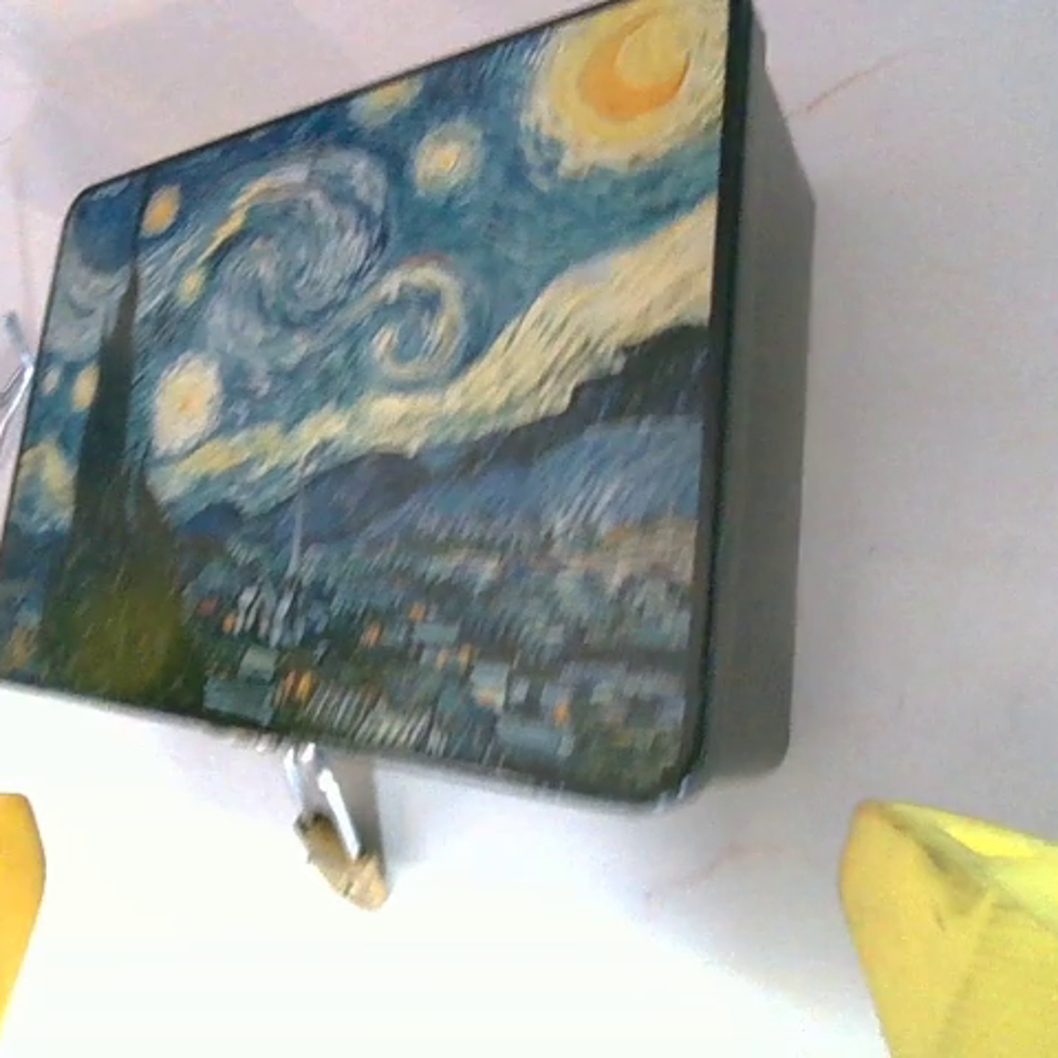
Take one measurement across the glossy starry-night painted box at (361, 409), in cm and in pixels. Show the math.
Physical span ≈ 17.2 cm
Edges: (339, 743), (383, 83)
Span in pixels = sqrt((383 - 339)^2 + (743 - 83)^2) = 661 px
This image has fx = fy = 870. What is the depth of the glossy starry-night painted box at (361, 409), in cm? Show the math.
Depth = focal length * physical span / span in pixels = 870 * 17.2 / 661 = 22.6 cm
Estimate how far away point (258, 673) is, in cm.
21.7
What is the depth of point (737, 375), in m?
0.17
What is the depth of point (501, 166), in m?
0.20
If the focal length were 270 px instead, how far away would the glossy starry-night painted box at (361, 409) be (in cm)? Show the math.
Depth = focal length * physical span / span in pixels = 270 * 17.2 / 661 = 7.0 cm
